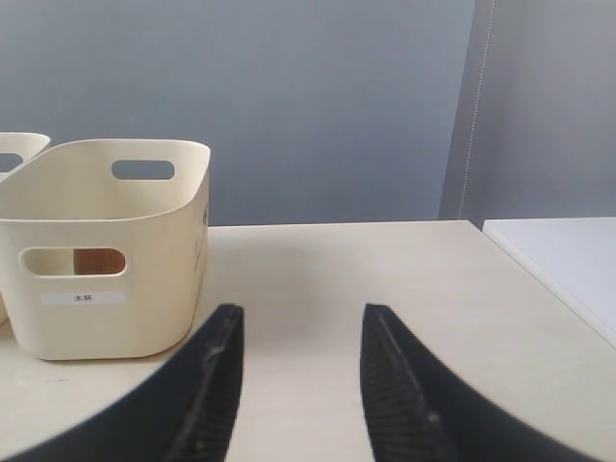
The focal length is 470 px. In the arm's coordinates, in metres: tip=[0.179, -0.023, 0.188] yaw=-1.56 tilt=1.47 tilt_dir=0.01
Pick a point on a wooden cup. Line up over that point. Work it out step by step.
Wooden cup: pixel (94, 262)
Going straight down, the gripper lands: below the picture
Error right in the picture ≈ -0.215 m
Error up in the picture ≈ 0.336 m
Picture right, in the arm's axes = (cos(yaw), sin(yaw)) = (cos(-1.56), sin(-1.56)) = (0.011, -1.000)
Picture up, in the arm's axes = (-sin(yaw), cos(yaw)) = (1.000, 0.011)
Move = error right · picture right + error up · picture up = -0.215 · (0.011, -1.000) + 0.336 · (1.000, 0.011) = (0.334, 0.219) m
Goal = tip + move = (0.179, -0.023) + (0.334, 0.219) = (0.513, 0.196) m
Length of the move = √(0.334² + 0.219²) = 0.399 m
Already lined up (within 0.02 m)? 0.399 ≥ 0.02, so no
